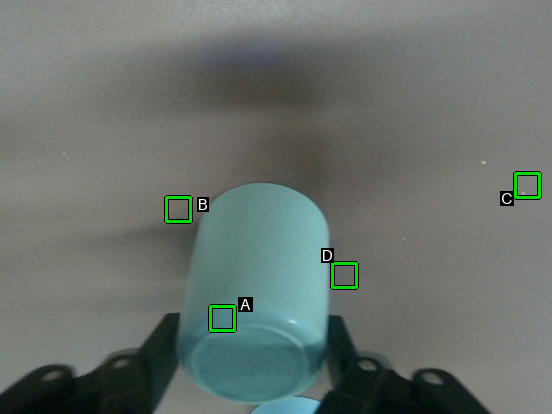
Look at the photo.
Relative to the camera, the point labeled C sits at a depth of 17.8 centimeters.
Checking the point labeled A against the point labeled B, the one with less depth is the point labeled A.
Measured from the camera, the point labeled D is 20.7 centimeters away.
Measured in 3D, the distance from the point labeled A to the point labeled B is 8.6 centimeters.
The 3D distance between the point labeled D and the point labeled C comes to 11.2 centimeters.
